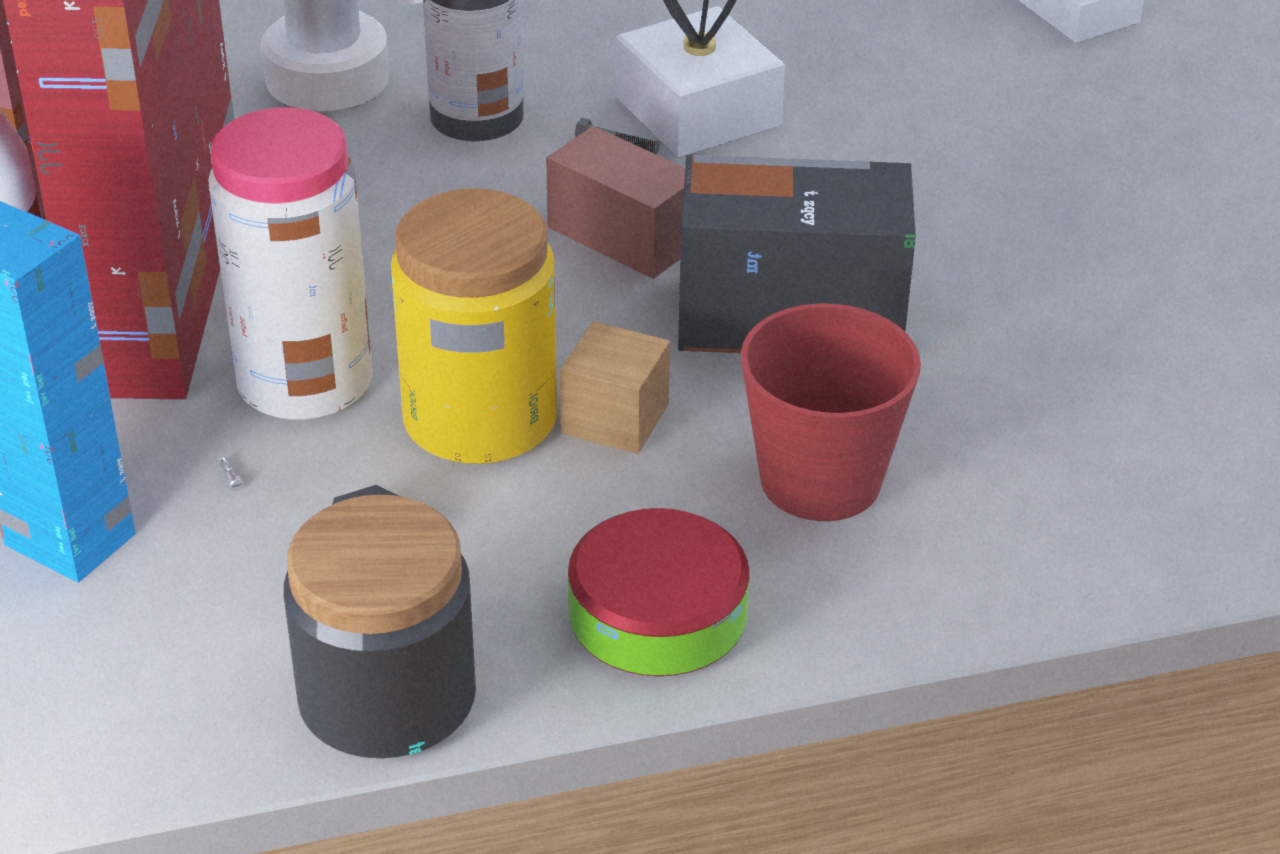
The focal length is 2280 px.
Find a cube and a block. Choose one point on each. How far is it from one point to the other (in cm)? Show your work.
Cube: at (615, 387), depth ≈ 115.0 cm
Block: at (617, 200), depth ≈ 127.1 cm
Offset across the image ≈ 10.7 cm
Depth offset = 127.1 - 115.0 = 12.1 cm
Distance = sqrt(offset across the image^2 + depth offset^2) = sqrt(10.7^2 + 12.1^2) = 16.2 cm
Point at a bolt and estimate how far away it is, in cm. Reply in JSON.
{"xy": [233, 478], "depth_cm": 114.5}
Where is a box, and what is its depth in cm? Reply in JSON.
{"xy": [55, 406], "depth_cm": 103.4}
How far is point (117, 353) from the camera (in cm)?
118.2
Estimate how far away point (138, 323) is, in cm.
116.9
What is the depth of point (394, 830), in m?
2.021
